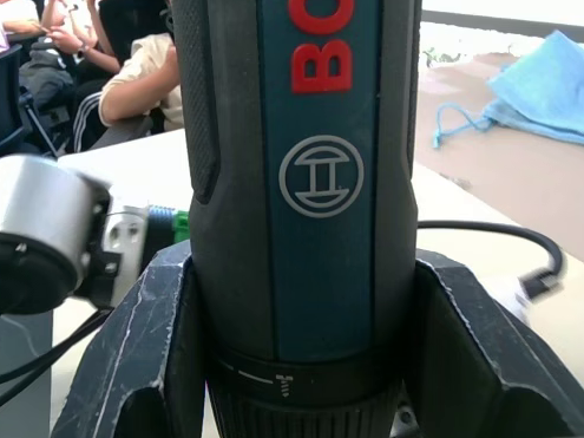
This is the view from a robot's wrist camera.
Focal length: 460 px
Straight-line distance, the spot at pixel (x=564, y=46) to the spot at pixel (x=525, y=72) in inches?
2.5

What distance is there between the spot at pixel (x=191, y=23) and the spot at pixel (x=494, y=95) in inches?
26.1

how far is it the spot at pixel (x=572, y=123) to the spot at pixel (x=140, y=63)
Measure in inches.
34.7

